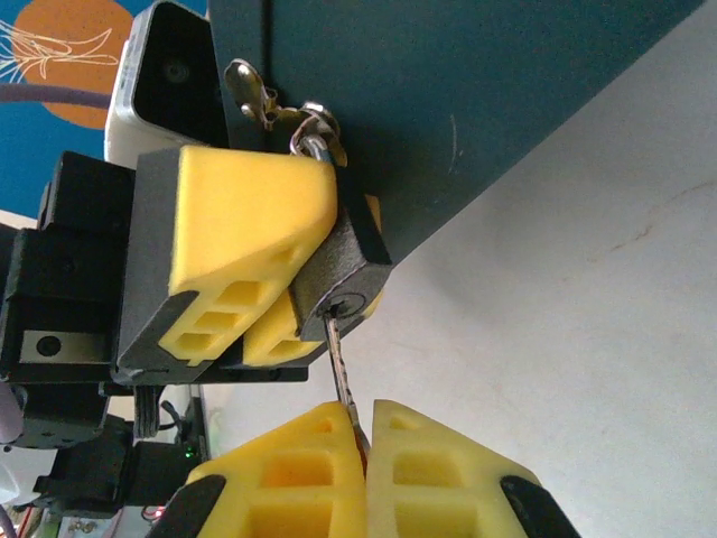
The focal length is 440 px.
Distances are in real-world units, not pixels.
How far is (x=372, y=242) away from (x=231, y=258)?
0.028m

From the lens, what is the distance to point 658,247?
0.140 m

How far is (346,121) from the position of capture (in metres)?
0.098

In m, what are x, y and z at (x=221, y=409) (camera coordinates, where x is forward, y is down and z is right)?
(0.474, 0.152, -0.146)

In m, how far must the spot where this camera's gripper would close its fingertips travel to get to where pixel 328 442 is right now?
0.022

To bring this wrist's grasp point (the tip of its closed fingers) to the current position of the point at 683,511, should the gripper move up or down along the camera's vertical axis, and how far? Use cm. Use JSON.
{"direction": "down", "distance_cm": 3.1}

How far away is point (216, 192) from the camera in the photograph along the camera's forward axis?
0.091 meters

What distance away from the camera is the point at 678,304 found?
0.130 m

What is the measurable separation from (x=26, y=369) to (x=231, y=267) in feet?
0.261

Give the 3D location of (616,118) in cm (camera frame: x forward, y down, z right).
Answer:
(16.5, -5.7, 9.9)

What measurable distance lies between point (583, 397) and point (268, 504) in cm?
12.5

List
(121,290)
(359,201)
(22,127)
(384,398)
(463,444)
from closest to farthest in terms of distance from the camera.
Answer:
(463,444) < (359,201) < (121,290) < (384,398) < (22,127)

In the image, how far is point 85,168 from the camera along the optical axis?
0.131 meters

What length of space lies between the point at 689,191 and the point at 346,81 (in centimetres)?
11.7

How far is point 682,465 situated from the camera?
0.119m

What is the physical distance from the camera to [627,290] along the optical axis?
0.473 ft

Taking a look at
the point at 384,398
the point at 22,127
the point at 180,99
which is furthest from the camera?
the point at 22,127

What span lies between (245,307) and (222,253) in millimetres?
15

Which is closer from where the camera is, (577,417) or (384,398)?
(577,417)

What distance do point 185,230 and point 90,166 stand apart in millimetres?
68

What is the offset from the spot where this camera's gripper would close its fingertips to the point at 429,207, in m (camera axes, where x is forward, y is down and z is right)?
(0.012, -0.048, 0.016)

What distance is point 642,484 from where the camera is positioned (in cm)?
12.5

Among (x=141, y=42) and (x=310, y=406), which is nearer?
(x=141, y=42)

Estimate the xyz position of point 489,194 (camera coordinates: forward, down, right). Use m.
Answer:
(0.213, -0.036, 0.064)

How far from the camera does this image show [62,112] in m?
0.562

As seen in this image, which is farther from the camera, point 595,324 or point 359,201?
point 595,324

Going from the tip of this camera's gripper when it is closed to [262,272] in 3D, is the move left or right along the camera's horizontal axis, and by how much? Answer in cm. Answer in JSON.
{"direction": "left", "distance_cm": 2.1}
